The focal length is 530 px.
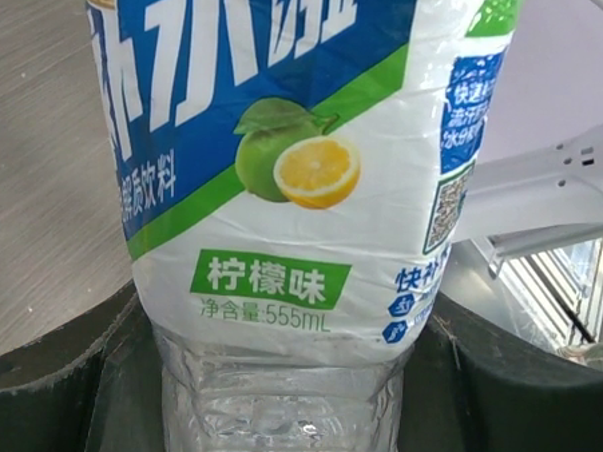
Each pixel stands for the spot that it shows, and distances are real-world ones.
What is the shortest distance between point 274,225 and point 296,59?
0.96 inches

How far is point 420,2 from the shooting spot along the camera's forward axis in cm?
6.0

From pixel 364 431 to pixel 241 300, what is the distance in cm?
4.2

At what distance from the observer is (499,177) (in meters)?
0.425

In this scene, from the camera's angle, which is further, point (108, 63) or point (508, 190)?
point (508, 190)

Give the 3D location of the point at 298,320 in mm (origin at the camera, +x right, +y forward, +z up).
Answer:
(0, 88, -15)

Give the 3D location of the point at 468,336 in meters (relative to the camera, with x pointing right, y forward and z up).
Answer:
(0.028, 0.090, -0.019)

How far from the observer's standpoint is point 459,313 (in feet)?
0.334

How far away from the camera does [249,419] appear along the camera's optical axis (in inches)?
4.08

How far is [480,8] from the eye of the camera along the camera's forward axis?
0.062m

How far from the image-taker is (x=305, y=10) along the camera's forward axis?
61 millimetres

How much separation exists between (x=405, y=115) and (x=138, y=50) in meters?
0.036

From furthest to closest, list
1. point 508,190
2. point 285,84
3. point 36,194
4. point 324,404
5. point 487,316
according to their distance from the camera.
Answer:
point 487,316 → point 36,194 → point 508,190 → point 324,404 → point 285,84

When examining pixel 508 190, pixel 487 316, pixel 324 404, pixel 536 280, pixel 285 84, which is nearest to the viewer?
pixel 285 84

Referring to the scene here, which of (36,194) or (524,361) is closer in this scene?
(524,361)

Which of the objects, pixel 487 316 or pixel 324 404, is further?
pixel 487 316

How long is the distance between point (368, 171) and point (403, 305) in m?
0.026

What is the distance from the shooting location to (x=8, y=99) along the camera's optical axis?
1.477 feet

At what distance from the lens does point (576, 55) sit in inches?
24.82

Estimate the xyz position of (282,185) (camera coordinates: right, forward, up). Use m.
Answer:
(-0.003, 0.073, 0.006)

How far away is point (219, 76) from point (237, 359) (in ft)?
0.167

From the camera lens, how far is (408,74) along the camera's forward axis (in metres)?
0.064
